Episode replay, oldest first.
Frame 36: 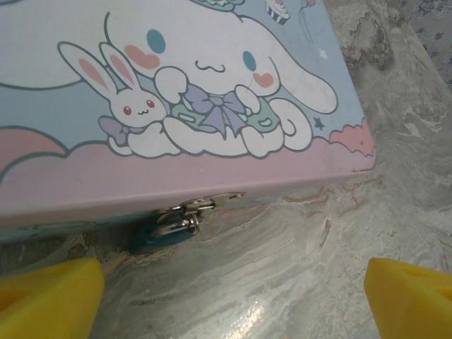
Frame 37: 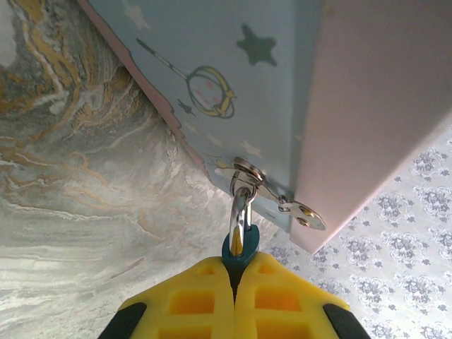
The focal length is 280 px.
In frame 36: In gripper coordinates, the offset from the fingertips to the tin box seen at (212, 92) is 6 mm left, 55 mm up and 20 mm forward.
